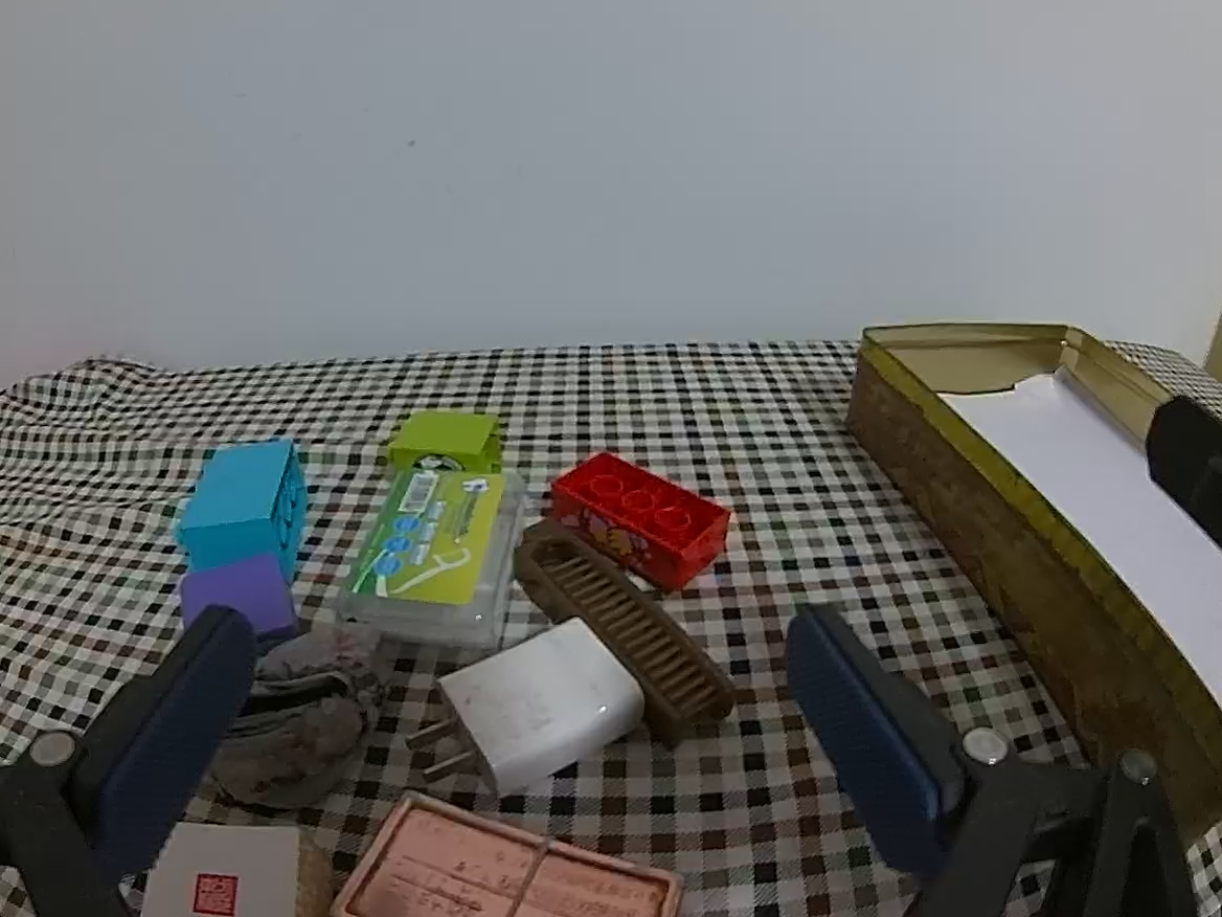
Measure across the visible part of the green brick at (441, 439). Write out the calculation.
Actual size ≈ 5.0 cm
Endpoints: (392, 439), (500, 441)
Size in pixels = √((500 - 392)² + (441 - 439)²) = 108 px
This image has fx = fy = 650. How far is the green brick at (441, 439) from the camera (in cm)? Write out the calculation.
Depth = focal length · actual size / size in pixels = 650 · 5.0 / 108 = 30.1 cm
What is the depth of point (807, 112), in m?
0.349
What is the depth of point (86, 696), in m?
0.192
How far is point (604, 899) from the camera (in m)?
0.112
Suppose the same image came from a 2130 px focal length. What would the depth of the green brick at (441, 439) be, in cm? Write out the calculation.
Depth = focal length · actual size / size in pixels = 2130 · 5.0 / 108 = 98.6 cm
